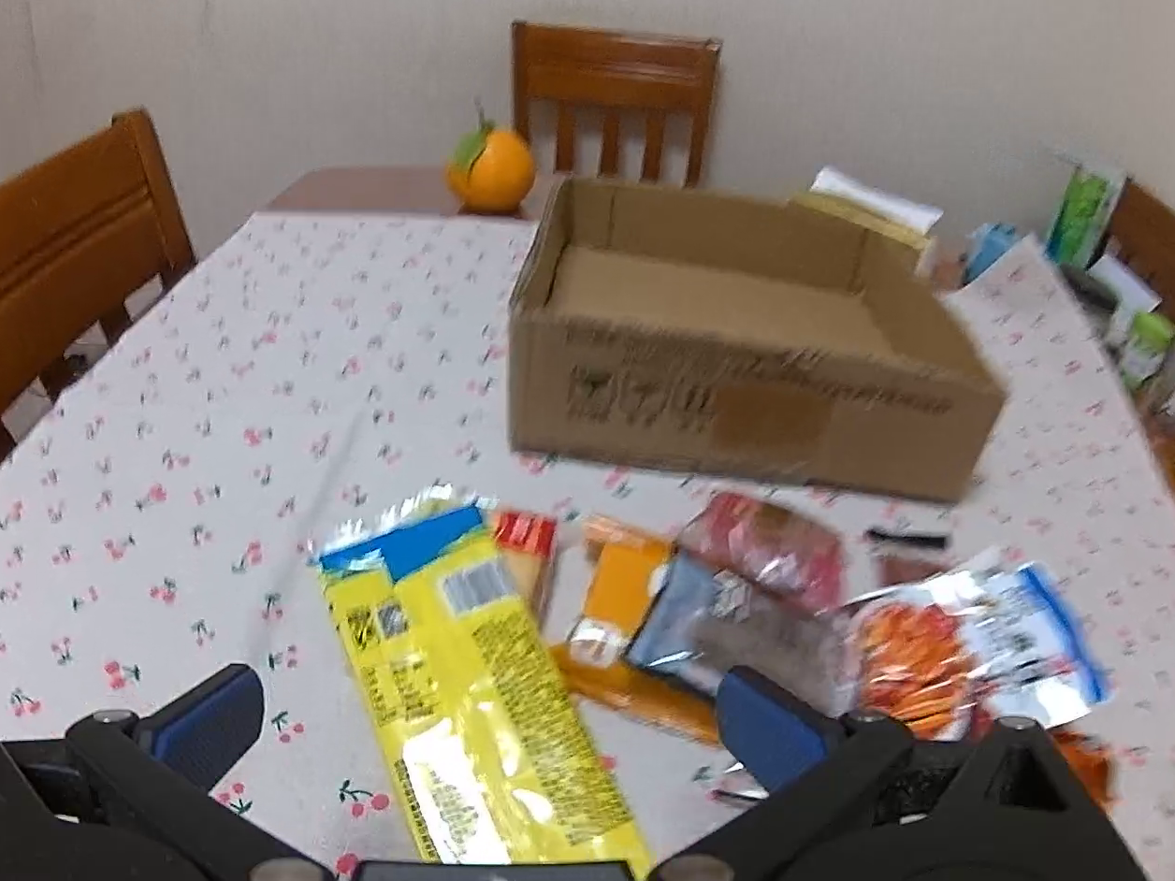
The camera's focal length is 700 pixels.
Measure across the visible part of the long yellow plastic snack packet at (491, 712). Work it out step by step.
Actual span ≈ 6.2 cm
Endpoints: (386, 759), (562, 681)
Span in the image = √((562 - 386)² + (759 - 681)²) = 193 px
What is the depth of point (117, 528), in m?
0.305
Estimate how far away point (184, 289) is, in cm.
49.1
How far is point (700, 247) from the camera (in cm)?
49.1
